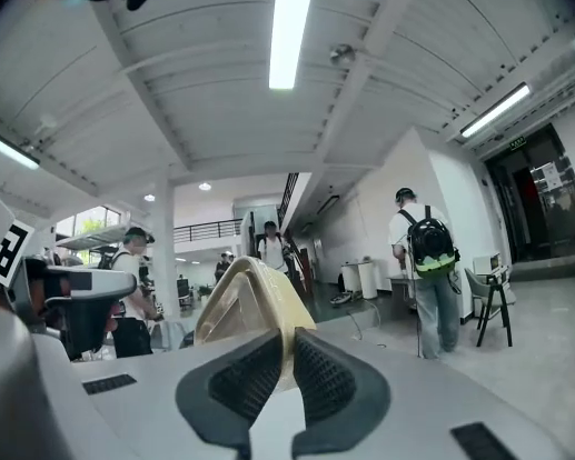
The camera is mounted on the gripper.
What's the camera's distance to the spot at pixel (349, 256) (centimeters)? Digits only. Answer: 481.3
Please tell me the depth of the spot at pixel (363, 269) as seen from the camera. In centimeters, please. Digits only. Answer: 332.4
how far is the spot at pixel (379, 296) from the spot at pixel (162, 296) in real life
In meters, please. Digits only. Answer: 4.073
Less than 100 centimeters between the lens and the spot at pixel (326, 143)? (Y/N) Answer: N
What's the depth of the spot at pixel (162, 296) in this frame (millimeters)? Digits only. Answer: 2048
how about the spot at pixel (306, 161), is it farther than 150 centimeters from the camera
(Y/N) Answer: Y
